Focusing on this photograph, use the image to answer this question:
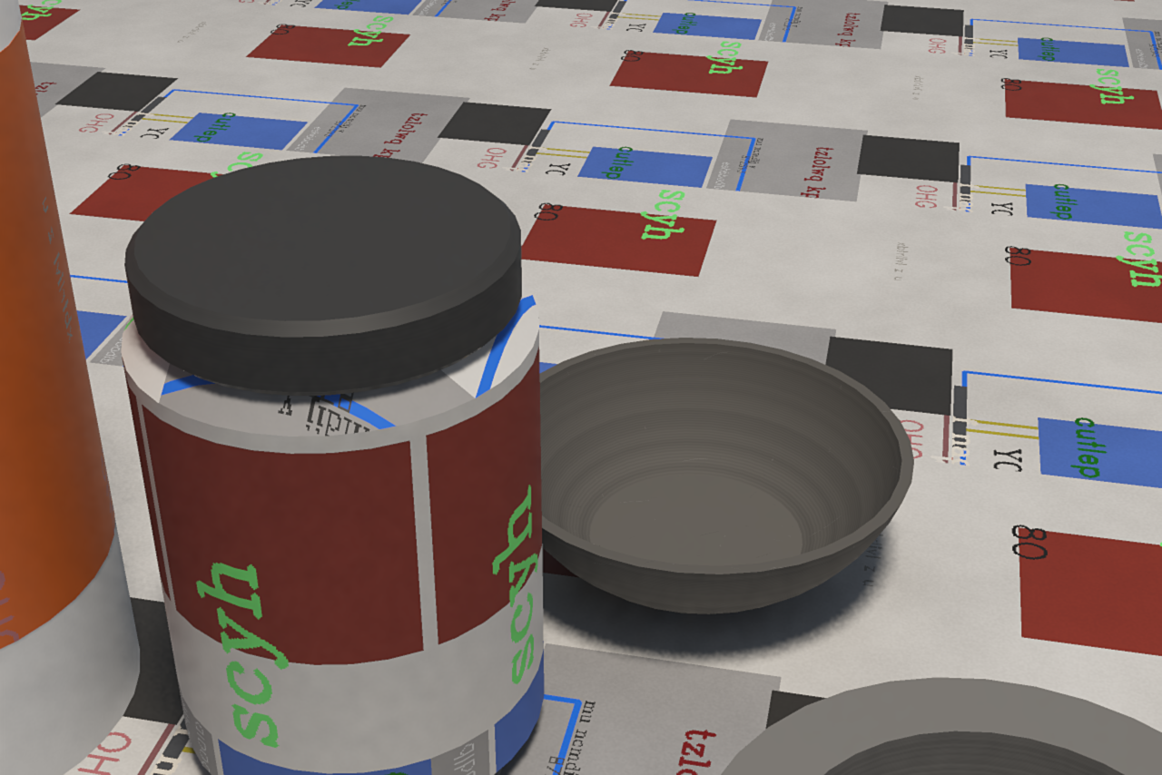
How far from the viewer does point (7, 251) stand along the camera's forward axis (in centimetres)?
29.4

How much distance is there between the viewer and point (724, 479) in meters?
0.435

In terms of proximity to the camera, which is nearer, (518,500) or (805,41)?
(518,500)

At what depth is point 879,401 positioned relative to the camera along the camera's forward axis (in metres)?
0.415

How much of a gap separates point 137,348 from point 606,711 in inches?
5.39

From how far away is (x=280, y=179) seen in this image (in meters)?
0.321

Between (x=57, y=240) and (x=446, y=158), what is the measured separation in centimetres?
32.3

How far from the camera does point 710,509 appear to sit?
0.423 meters

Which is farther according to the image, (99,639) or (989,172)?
(989,172)

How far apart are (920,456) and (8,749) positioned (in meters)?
0.251

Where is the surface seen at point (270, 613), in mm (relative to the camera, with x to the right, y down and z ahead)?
(-58, 42, 300)

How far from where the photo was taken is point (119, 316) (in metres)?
0.520

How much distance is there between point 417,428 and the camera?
0.928 feet

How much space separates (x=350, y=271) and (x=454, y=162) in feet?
1.131

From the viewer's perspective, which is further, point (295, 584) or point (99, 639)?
point (99, 639)

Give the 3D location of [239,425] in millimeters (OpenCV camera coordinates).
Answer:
(-60, 7, 279)

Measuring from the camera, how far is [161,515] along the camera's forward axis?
0.306 meters
